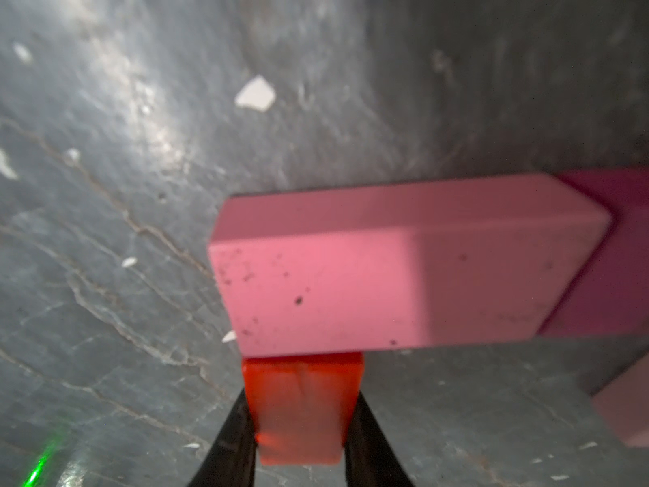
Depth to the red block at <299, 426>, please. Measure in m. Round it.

about 0.08 m

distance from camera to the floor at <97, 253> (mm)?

about 56 mm

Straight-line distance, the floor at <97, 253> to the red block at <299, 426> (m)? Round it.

about 0.07 m

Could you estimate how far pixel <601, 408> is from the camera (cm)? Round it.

about 11 cm

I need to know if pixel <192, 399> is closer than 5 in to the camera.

yes

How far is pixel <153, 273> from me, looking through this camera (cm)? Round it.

about 6 cm

